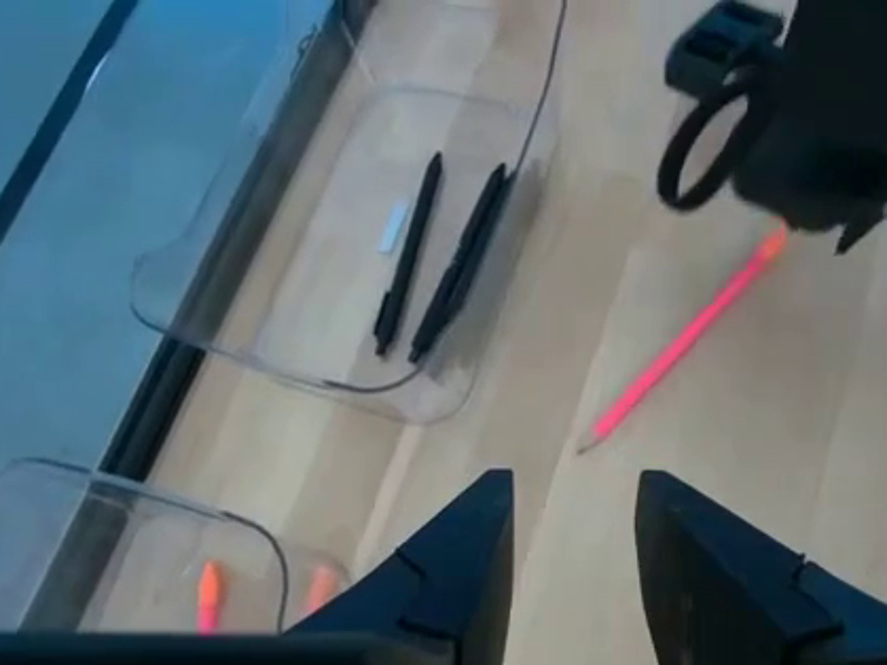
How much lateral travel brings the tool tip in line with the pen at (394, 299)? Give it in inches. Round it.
left by 4in

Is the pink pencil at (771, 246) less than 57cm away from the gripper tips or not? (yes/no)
yes

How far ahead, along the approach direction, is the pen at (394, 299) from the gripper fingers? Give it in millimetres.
334mm

